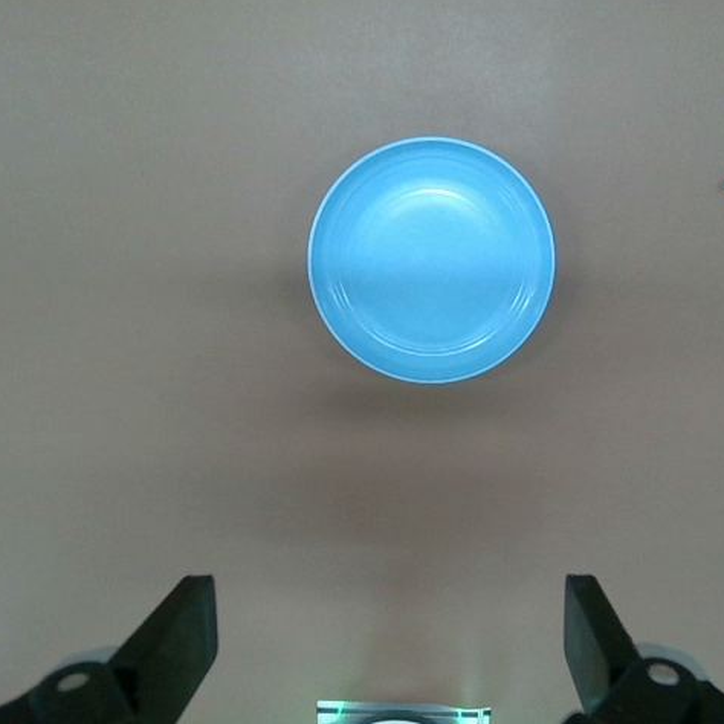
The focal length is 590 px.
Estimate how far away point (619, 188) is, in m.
0.478
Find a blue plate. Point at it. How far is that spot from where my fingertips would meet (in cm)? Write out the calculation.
Where the fingertips would meet: at (392, 587), depth: about 16.4 cm
Blue plate: at (433, 239), depth: about 48.7 cm
Ahead = object depth - fingertip depth = 48.7 - 16.4 = 32.3 cm
Right of the fingertips: about 1.3 cm
Down from the fingertips: about -16.5 cm
Straight-line distance = sqrt(ahead^2 + right^2 + down^2) = sqrt(32.3^2 + 1.3^2 + (-16.5)^2) = 36.3 cm
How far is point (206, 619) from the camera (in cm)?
14.5
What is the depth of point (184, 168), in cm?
47.2
